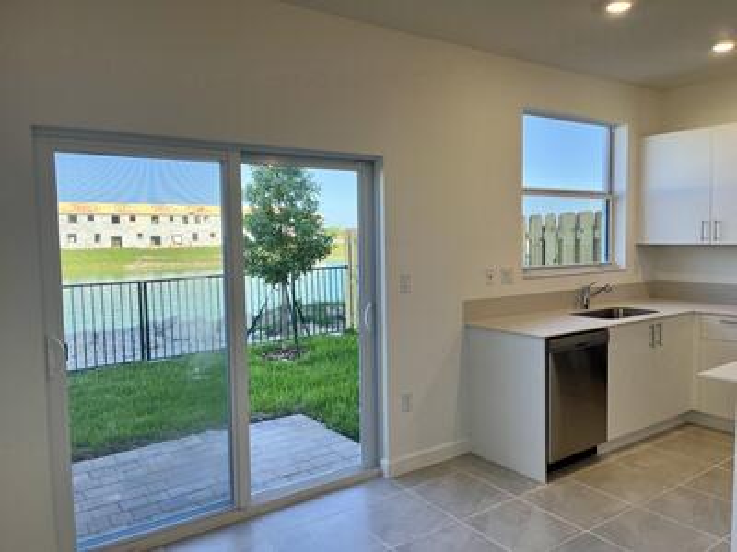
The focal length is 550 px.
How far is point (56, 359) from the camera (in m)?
2.438
